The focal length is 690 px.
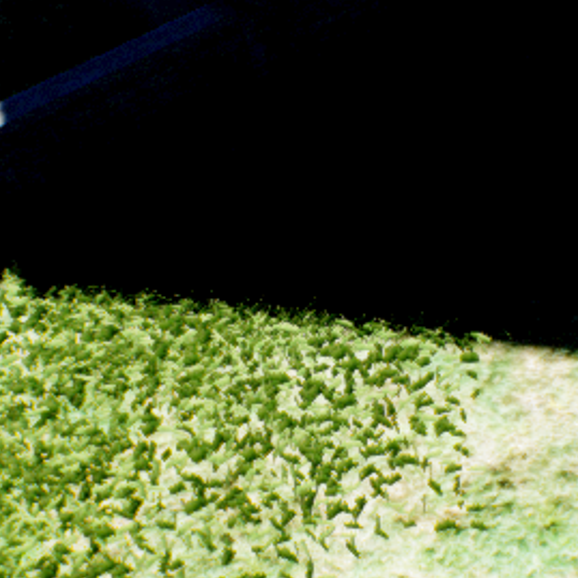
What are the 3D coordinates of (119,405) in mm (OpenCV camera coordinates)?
(-955, 673, 3943)

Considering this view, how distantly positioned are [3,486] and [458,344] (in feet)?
8.32

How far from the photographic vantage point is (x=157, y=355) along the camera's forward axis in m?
4.11

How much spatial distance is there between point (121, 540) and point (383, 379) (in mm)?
1520

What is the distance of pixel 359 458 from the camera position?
333cm

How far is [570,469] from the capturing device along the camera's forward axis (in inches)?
119

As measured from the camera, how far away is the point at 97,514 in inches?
133

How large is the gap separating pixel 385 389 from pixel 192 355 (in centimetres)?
118

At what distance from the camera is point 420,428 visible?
3.32m

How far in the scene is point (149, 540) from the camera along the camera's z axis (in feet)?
10.8

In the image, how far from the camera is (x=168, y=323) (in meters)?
4.28

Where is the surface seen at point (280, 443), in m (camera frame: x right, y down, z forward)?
(-0.04, 0.81, 3.51)

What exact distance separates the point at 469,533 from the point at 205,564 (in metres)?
1.21

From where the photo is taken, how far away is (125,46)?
555 cm

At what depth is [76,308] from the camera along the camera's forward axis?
4659 millimetres

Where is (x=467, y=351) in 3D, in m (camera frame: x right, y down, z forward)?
(0.97, 0.35, 3.65)

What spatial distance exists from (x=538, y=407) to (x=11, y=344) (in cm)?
327
